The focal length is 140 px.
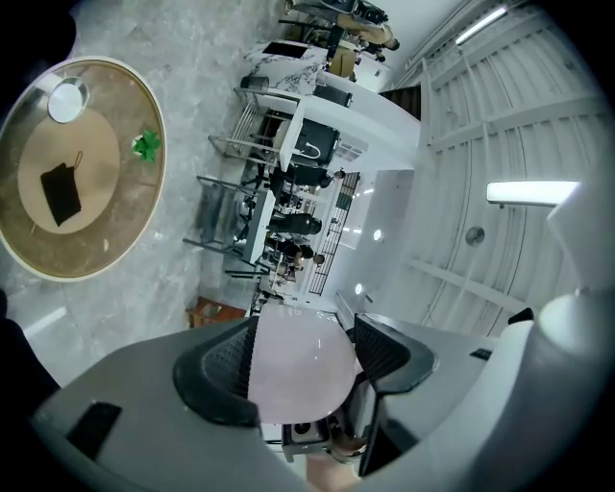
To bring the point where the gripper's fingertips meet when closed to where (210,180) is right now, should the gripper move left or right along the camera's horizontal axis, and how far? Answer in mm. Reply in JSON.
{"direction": "left", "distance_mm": 981}

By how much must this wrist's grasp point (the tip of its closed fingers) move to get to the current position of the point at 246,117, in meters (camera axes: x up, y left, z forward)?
(1.442, 0.676, 1.092)

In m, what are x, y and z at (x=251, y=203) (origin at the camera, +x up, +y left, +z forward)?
(0.656, 0.880, 2.114)

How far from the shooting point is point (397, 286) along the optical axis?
6.613 feet

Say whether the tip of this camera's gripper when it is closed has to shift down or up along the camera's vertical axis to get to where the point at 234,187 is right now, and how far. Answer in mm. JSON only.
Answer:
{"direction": "up", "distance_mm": 762}

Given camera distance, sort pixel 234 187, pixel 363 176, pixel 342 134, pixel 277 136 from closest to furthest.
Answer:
pixel 277 136, pixel 234 187, pixel 342 134, pixel 363 176

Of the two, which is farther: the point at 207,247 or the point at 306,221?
the point at 306,221

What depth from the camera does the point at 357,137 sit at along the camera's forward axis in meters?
1.74

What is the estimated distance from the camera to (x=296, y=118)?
119.0 cm

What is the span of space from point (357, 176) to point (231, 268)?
21.873 ft

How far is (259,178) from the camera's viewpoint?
191.7 centimetres

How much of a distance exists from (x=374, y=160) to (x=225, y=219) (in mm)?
3985

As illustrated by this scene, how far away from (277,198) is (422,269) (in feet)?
7.16

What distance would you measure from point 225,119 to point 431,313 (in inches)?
132.86

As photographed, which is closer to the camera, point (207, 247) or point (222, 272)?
point (207, 247)

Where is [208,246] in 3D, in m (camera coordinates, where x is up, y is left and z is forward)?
(-0.009, 1.013, 1.302)

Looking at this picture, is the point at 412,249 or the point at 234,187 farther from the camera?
the point at 412,249

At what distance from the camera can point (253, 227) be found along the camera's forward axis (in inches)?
51.78

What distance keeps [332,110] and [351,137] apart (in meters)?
1.73

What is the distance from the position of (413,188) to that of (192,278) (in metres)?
3.45

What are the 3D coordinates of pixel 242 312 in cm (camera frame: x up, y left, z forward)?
(-95.1, 92.6, 184.5)

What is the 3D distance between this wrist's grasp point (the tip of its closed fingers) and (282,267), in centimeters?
325.2

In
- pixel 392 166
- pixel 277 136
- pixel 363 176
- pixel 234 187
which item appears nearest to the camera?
pixel 277 136

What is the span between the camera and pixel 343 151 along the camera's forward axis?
3375mm

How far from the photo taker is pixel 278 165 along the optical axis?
1637 mm

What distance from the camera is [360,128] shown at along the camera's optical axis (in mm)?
1521

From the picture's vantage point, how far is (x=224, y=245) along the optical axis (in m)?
1.40
